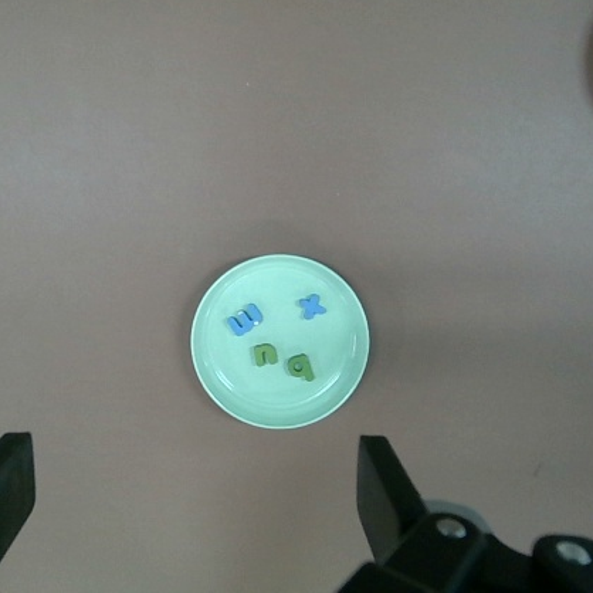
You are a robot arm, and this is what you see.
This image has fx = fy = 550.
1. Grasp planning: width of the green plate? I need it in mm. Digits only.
198
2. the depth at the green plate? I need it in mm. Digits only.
638
